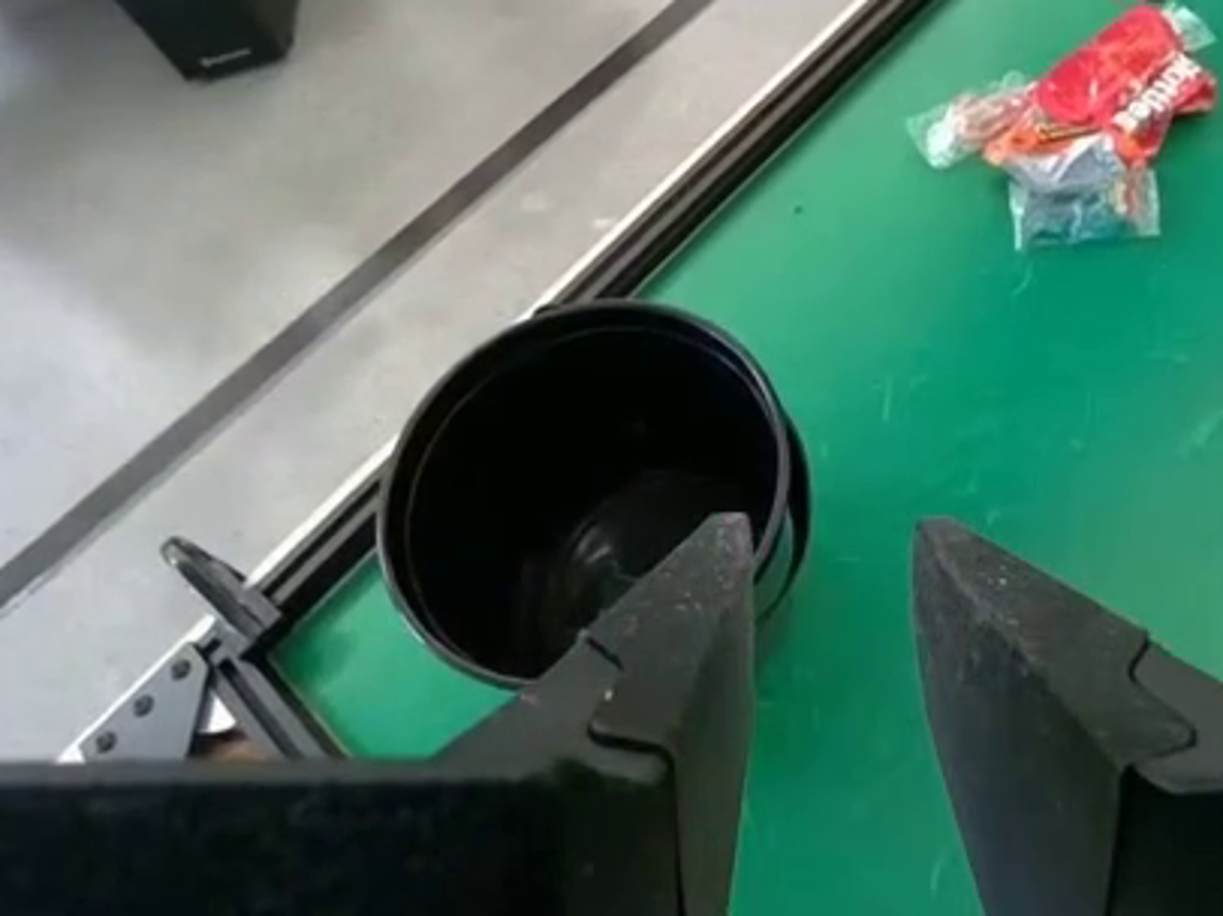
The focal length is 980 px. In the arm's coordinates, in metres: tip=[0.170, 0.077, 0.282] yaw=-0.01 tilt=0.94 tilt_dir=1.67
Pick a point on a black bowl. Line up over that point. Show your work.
Black bowl: pixel (588, 486)
Where the gripper would land: (905, 880)
Error right in the picture ≈ -0.127 m
Error up in the picture ≈ 0.161 m
Picture right, in the arm's axes = (cos(yaw), sin(yaw)) = (cos(-0.01), sin(-0.01)) = (1.000, -0.010)
Picture up, in the arm's axes = (-sin(yaw), cos(yaw)) = (0.010, 1.000)
Move = error right * picture right + error up * picture up = -0.127 * (1.000, -0.010) + 0.161 * (0.010, 1.000) = (-0.125, 0.162) m
New position = tip + move = (0.170, 0.077) + (-0.125, 0.162) = (0.045, 0.239) m
Length of the move = sqrt((-0.125)^2 + 0.162^2) = 0.205 m
Already lined up (within 0.02 m)? 0.205 >= 0.02, so no
